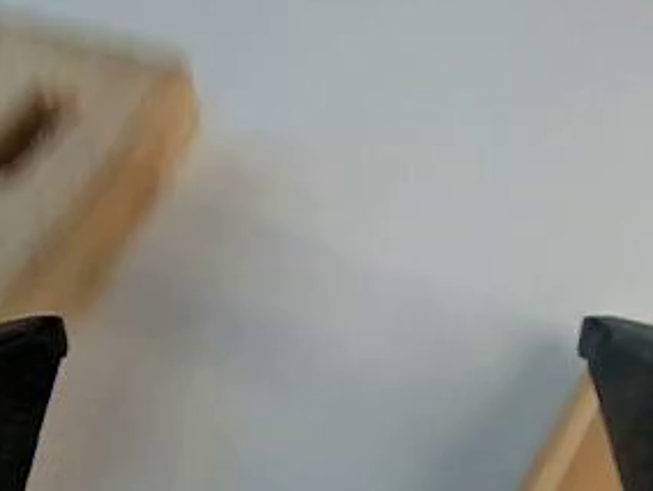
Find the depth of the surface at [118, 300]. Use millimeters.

159 millimeters

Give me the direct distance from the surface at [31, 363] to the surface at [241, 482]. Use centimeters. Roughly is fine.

5 centimeters

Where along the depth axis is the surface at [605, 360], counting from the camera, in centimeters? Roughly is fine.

9 centimeters

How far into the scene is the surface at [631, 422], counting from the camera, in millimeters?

85 millimeters

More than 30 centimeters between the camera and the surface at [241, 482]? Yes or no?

No

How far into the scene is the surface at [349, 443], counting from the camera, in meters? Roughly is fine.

0.14 meters

